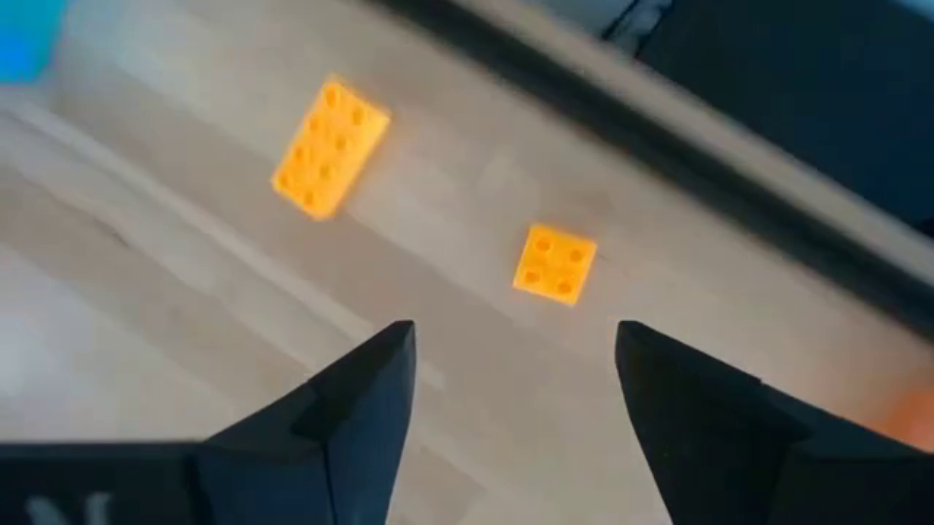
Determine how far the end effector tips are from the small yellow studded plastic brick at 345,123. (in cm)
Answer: 17.6
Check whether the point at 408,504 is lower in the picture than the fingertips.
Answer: yes
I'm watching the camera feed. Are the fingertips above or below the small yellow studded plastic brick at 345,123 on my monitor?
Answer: below
